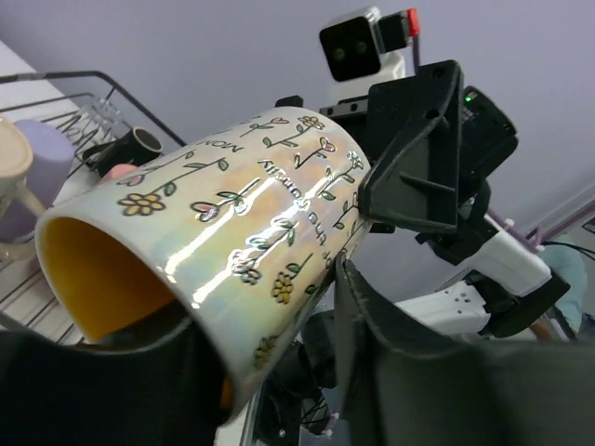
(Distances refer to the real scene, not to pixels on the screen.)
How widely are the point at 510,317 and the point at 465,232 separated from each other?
0.229 meters

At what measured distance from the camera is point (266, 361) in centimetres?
11.1

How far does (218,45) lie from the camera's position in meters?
0.635

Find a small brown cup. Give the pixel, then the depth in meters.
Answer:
[139,144], 0.513 meters

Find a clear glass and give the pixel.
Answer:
(98, 116)

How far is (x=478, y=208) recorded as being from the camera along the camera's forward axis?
341mm

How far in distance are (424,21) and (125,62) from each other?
1.743ft

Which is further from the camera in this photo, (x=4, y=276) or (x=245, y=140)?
(x=4, y=276)

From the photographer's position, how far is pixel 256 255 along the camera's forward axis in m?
0.108

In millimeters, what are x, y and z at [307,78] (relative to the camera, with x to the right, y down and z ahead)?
(7, -266, 651)

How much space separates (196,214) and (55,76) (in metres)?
0.563

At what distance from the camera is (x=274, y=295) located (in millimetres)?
111

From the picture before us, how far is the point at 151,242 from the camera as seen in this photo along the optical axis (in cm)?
9.0

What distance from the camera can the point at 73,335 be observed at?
37.3 centimetres

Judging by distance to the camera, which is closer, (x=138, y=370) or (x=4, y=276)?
(x=138, y=370)

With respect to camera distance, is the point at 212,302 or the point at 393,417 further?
the point at 212,302

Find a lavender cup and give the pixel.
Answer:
[37, 158]

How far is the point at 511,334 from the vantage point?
1.626 ft

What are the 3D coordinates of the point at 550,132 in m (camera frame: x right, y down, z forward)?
(0.460, -0.174, 0.666)

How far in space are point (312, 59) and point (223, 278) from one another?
2.042ft
